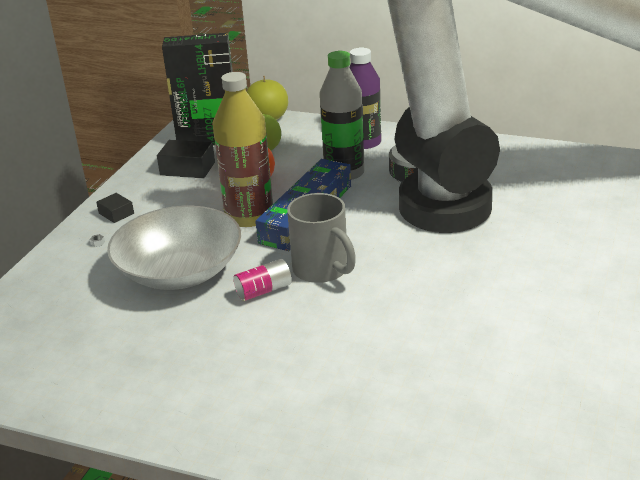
**Question:** From the viewpoint of this shot, is the battery seen at (262, 279) under 200 centimetres away?
A) Yes B) No
**Answer:** A

**Question:** Check: the bottle seen at (242, 153) nearer than 200 centimetres to camera?
A) No B) Yes
**Answer:** B

**Question:** Give me the range from the camera to the block seen at (115, 207).
A) 128 centimetres B) 35 centimetres C) 67 centimetres D) 18 centimetres
**Answer:** A

**Question:** How far away from the viewer does the box seen at (313, 181) sit?
A) 128 centimetres B) 68 centimetres
**Answer:** A

**Question:** Estimate the camera's range to the surface at (301, 261).
A) 114 centimetres B) 412 centimetres C) 785 centimetres D) 216 centimetres
**Answer:** A

**Question:** Which is farther out, the surface at (474, 162) or the surface at (511, 140)?
A) the surface at (474, 162) B) the surface at (511, 140)
**Answer:** B

**Question:** camera to the surface at (189, 127) distance pls
A) 84 centimetres B) 144 centimetres C) 249 centimetres
**Answer:** B

